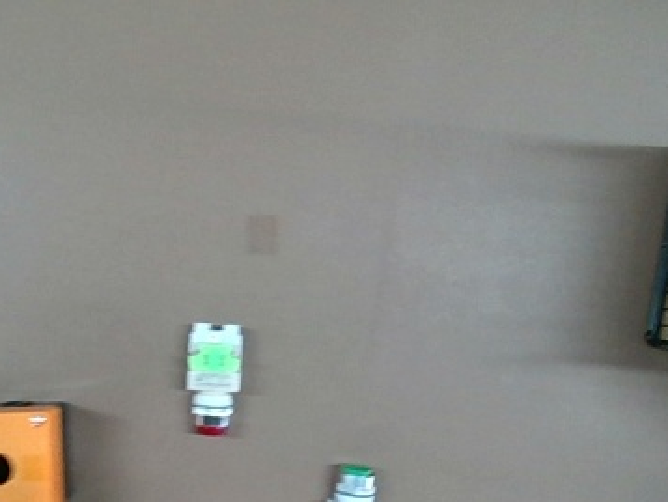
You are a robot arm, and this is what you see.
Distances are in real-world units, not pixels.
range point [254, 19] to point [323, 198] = 14 cm
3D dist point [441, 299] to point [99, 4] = 34 cm
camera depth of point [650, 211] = 60 cm
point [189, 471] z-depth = 53 cm
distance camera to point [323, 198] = 56 cm
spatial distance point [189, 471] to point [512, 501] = 25 cm
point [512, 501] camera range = 57 cm
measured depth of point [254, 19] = 57 cm
